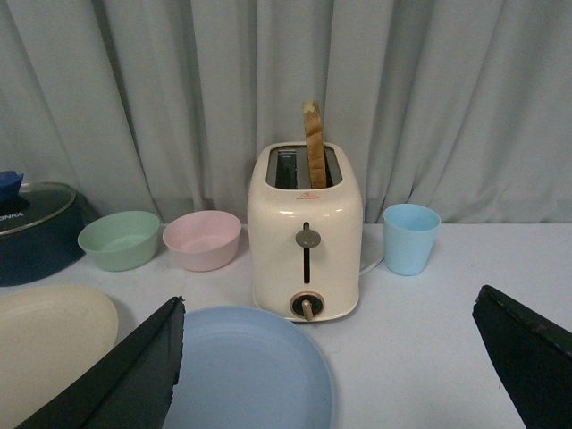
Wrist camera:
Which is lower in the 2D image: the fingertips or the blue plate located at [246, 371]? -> the blue plate located at [246, 371]
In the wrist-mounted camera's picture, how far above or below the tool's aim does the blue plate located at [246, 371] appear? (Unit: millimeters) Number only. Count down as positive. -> +258
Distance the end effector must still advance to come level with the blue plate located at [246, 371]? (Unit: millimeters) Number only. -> 168
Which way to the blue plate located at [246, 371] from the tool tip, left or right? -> left
